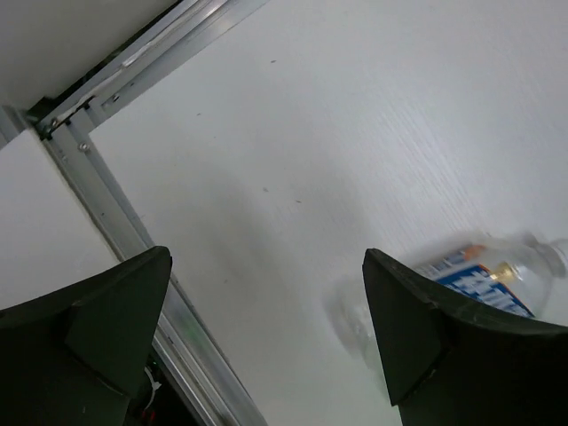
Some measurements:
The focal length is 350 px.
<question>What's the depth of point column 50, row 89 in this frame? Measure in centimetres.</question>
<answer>approximately 38.9 centimetres</answer>
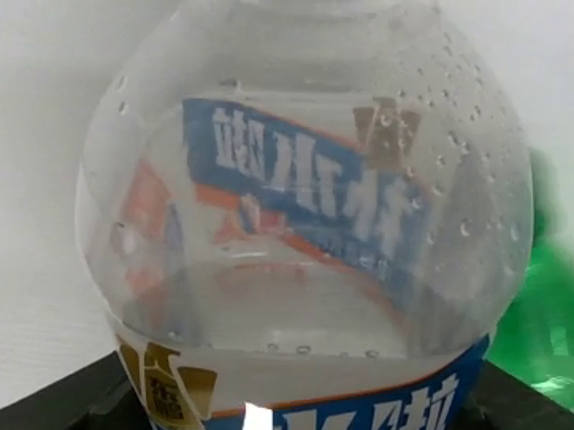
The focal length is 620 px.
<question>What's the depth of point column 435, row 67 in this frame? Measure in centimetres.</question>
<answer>approximately 16.1 centimetres</answer>
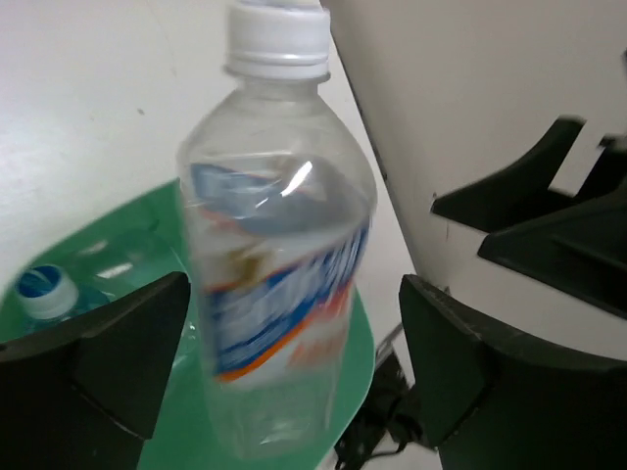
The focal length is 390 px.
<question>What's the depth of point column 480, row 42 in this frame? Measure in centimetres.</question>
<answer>approximately 58.5 centimetres</answer>
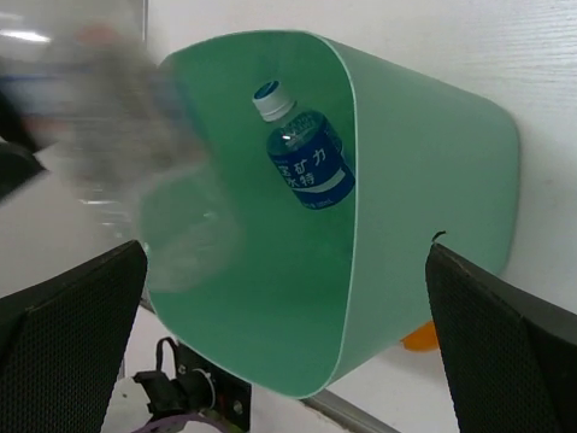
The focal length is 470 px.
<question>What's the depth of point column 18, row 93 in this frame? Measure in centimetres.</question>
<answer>approximately 26.3 centimetres</answer>
